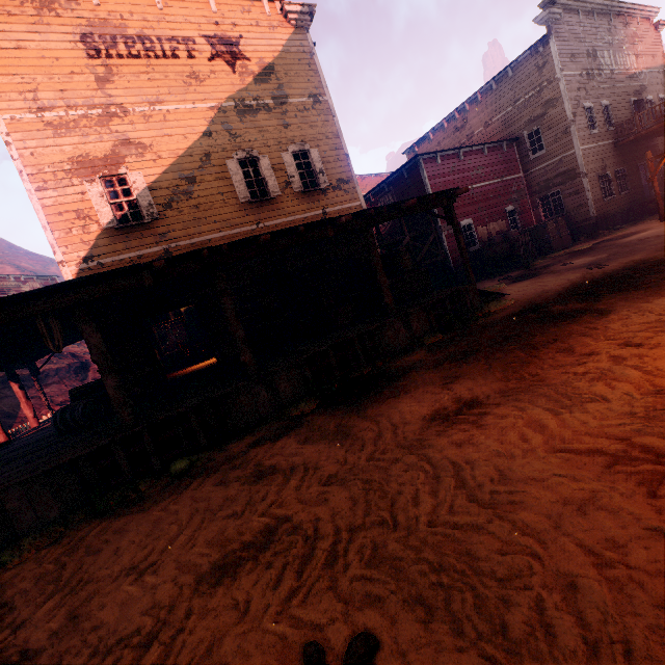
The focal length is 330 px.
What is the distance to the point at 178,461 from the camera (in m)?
5.75

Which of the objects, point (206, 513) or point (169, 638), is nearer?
point (169, 638)

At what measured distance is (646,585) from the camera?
1897 millimetres

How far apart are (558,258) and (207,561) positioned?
18.6 metres

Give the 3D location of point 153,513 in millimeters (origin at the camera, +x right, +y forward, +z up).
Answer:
(-2563, 4754, -2592)

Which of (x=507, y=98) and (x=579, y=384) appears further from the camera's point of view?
(x=507, y=98)

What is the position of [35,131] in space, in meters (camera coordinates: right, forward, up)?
(-7.78, 8.72, 5.27)

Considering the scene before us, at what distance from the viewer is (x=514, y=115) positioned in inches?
802

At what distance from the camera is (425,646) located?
199 centimetres

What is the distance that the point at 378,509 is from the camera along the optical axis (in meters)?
3.25

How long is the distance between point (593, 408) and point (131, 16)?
14781 millimetres

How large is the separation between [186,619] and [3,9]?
46.3ft

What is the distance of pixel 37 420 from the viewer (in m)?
12.9

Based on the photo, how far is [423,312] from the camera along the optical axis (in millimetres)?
9203

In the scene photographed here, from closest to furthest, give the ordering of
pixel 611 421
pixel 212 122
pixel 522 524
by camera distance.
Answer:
1. pixel 522 524
2. pixel 611 421
3. pixel 212 122

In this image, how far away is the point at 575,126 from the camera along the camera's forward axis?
18250mm

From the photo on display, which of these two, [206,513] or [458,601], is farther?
[206,513]

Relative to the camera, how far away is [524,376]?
16.4 ft

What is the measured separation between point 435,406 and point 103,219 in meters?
9.95

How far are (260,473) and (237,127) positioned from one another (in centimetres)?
1100

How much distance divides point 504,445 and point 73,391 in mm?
10215

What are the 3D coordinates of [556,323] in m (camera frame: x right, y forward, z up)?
(4.64, 6.89, 0.18)

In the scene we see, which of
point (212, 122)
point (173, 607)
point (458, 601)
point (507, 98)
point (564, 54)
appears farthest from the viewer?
point (507, 98)
